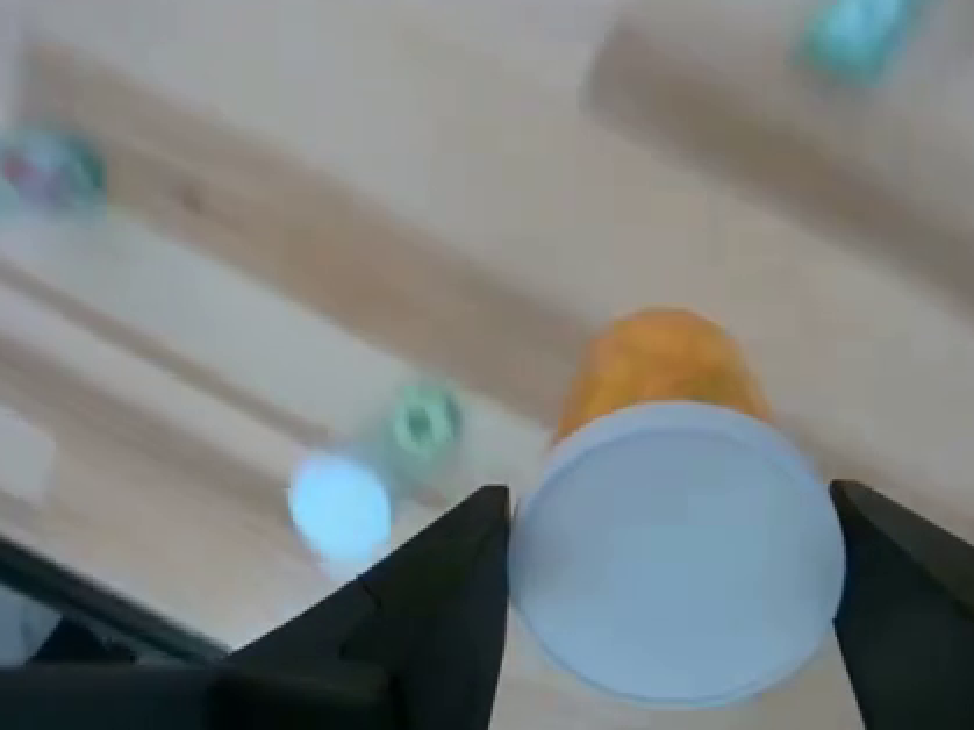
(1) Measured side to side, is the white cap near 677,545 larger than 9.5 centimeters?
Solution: no
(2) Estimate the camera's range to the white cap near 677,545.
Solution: I'd say 9.3 centimeters.
